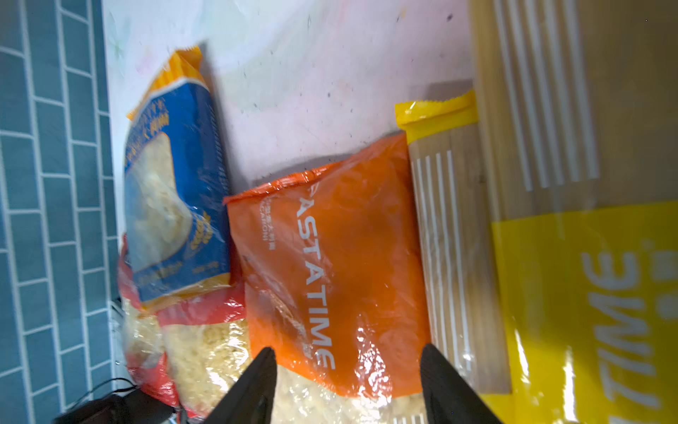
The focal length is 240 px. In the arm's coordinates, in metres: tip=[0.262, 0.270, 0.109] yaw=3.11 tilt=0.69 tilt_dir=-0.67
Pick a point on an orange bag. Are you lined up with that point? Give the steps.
Orange bag: at (349, 256)
Where the gripper would land if it went straight down: (398, 303)
Offset right in the image ≈ -0.031 m
Offset up in the image ≈ 0.025 m
Image right, in the arm's axes = (cos(yaw), sin(yaw)) = (cos(3.11), sin(3.11)) = (-1.000, 0.032)
Image up, in the arm's axes = (-sin(yaw), cos(yaw)) = (-0.032, -1.000)
Move = offset right × image right + offset up × image up = -0.031 × (-1.000, 0.032) + 0.025 × (-0.032, -1.000) = (0.030, -0.026) m
New position = tip + move = (0.262, 0.270) + (0.030, -0.026) = (0.292, 0.244) m
Length of the move = √(0.030² + (-0.026)²) = 0.040 m
Lined up (within 0.02 m)? 0.040 ≥ 0.02, so no
